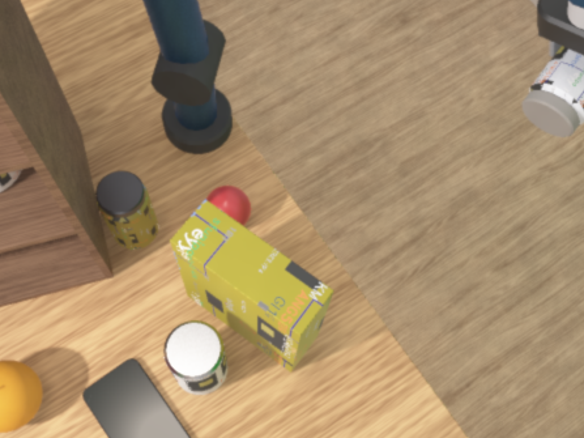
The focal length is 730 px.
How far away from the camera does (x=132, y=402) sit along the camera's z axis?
889mm

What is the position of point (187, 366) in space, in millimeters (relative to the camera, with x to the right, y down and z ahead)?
(-113, 160, 795)

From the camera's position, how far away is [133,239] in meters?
0.930

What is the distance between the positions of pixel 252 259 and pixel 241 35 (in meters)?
1.192

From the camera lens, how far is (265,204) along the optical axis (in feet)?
3.284

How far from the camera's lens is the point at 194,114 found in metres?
0.956

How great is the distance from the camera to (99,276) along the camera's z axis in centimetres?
94.4

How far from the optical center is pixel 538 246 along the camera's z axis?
1657 mm

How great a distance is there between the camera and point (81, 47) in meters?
1.079

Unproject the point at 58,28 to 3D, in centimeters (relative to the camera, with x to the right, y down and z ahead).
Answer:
(-34.6, -28.2, 108.9)

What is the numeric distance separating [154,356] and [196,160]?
0.276 m

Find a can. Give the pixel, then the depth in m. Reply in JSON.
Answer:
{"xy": [196, 357], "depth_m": 0.799}

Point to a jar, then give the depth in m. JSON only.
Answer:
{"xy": [127, 209], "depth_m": 0.855}

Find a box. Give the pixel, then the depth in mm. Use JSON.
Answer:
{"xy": [250, 285], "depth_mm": 738}

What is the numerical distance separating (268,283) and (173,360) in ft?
0.489

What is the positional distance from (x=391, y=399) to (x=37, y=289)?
1.536ft

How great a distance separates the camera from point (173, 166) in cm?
101.5

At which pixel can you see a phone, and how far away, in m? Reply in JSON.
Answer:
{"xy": [144, 429], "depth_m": 0.878}
